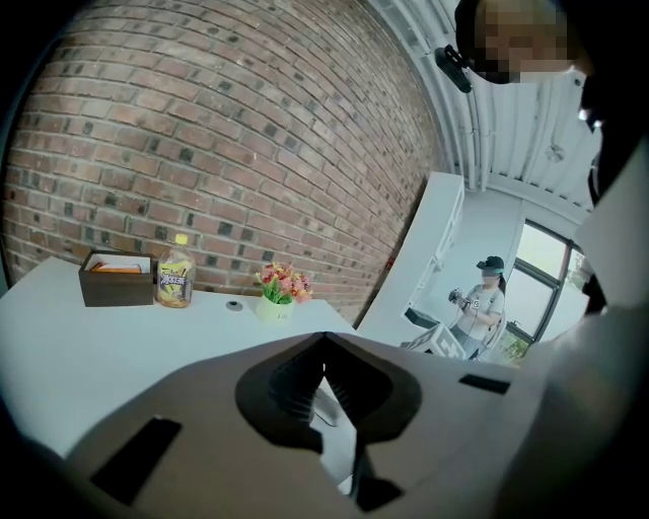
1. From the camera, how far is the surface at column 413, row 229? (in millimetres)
Close to 1086 mm.
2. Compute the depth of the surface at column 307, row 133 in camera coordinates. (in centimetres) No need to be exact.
Estimated at 46 cm.
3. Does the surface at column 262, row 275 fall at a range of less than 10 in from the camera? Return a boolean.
false
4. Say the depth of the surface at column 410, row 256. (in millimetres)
About 1078 mm.
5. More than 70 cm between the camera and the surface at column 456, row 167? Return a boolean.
true
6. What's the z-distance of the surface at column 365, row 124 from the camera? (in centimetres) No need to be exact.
It's about 57 cm away.
